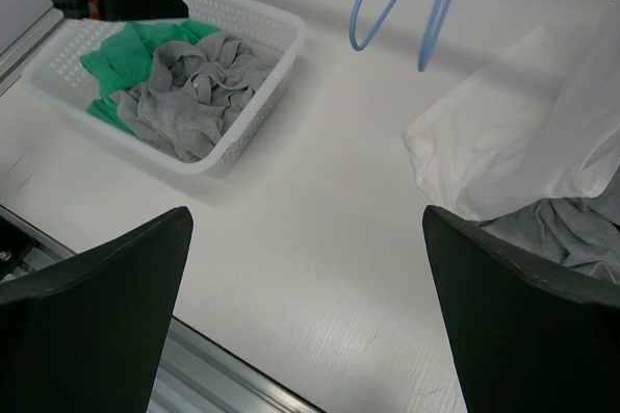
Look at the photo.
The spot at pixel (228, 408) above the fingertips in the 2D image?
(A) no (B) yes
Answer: (A)
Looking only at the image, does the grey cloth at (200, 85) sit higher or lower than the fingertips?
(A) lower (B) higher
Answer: (B)
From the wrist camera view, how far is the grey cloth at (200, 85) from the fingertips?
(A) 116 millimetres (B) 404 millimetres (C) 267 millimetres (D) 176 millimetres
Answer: (B)
